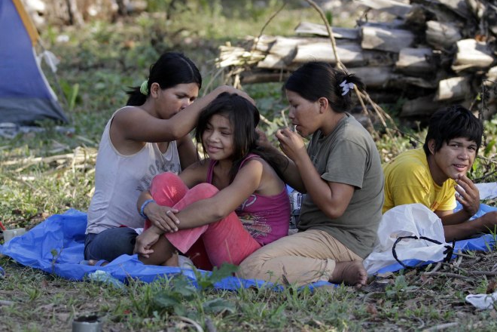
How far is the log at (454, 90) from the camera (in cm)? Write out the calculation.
Edge pixels: (436, 90), (470, 87)
True size: about 27.9 cm
Size in the image = sqrt((470 - 436)^2 + (90 - 87)^2) = 34 px
Focal length: about 1400 px
Distance = focal length * true size / size in the image = 1400 * 27.9 / 34 = 1148.8 cm
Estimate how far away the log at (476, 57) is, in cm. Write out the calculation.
Edge pixels: (453, 59), (494, 59)
True size: about 33.7 cm
Size in the image = 494 - 453 = 41 px
Distance = focal length * true size / size in the image = 1400 * 33.7 / 41 = 1150.7 cm
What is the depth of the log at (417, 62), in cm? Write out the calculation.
Edge pixels: (395, 62), (436, 63)
True size: about 33.6 cm
Size in the image = sqrt((436 - 395)^2 + (63 - 62)^2) = 41 px
Distance = focal length * true size / size in the image = 1400 * 33.6 / 41 = 1147.3 cm
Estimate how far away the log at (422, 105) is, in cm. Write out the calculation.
Edge pixels: (400, 112), (444, 104)
True size: about 37.9 cm
Size in the image = sqrt((444 - 400)^2 + (112 - 104)^2) = 45 px
Distance = focal length * true size / size in the image = 1400 * 37.9 / 45 = 1179.1 cm
